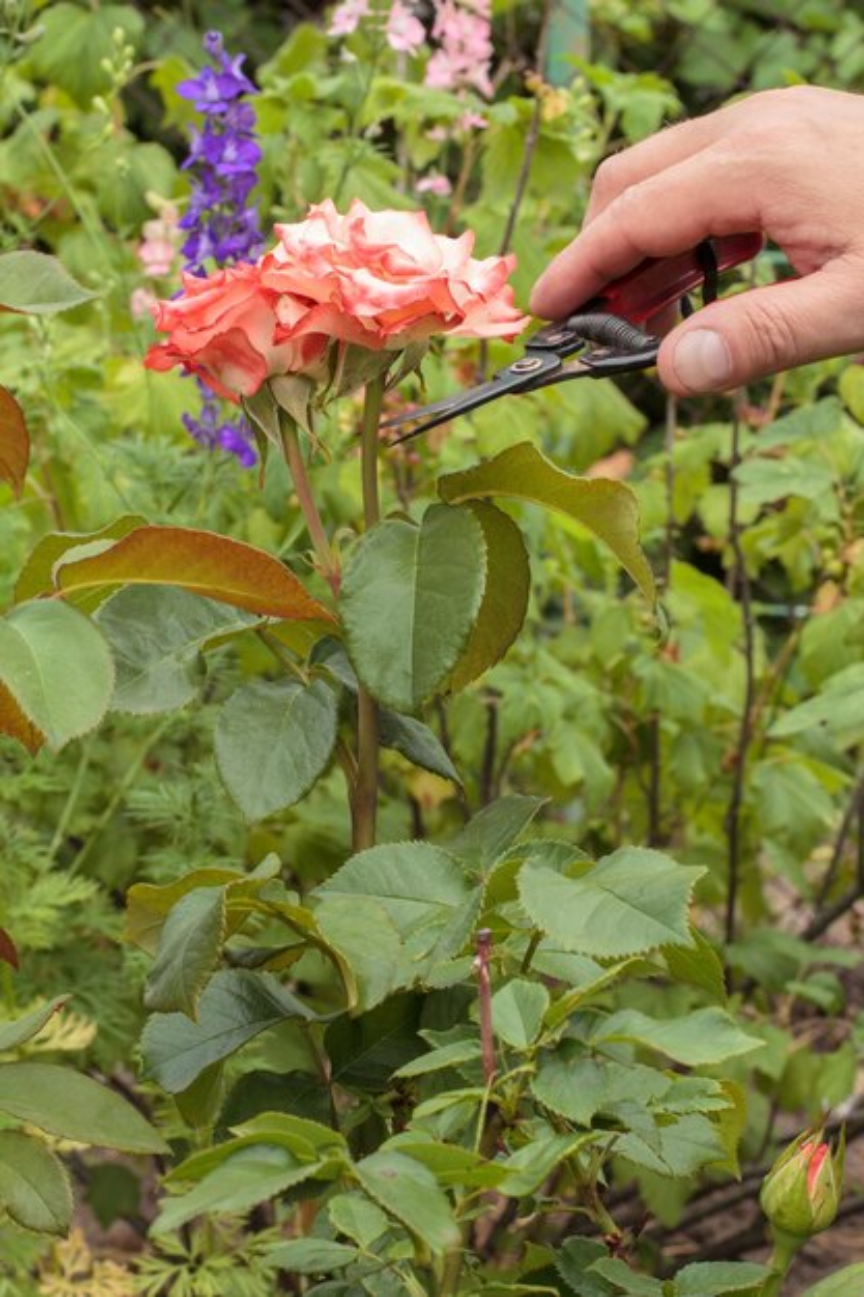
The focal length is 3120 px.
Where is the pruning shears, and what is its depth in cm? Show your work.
Location: (597, 330)
Opposite edges: (398, 438), (759, 239)
Size in pixels = √((759 − 398)² + (438 − 239)²) = 412 px
Physical size ≈ 12.7 cm
Distance = focal length × physical size / size in pixels = 3120 × 12.7 / 412 = 96.2 cm
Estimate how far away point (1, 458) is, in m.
0.86
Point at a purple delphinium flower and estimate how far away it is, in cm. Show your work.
Location: (222, 206)
Opposite edges: (218, 32), (222, 446)
Size in pixels = √((222 − 218)² + (446 − 32)²) = 414 px
Physical size ≈ 16.1 cm
Distance = focal length × physical size / size in pixels = 3120 × 16.1 / 414 = 121.3 cm
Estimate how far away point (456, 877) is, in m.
0.82
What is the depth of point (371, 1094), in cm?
86.7
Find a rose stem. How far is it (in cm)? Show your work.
Location: (365, 699)
Opposite edges: (361, 848), (373, 380)
Size in pixels = √((373 − 361)² + (848 − 380)²) = 468 px
Physical size ≈ 13.4 cm
Distance = focal length × physical size / size in pixels = 3120 × 13.4 / 468 = 89.3 cm
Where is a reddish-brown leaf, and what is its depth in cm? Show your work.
Location: (195, 572)
Opposite edges: (61, 562), (332, 614)
Size in pixels = √((332 − 61)² + (614 − 562)²) = 276 px
Physical size ≈ 7.1 cm
Distance = focal length × physical size / size in pixels = 3120 × 7.1 / 276 = 80.3 cm
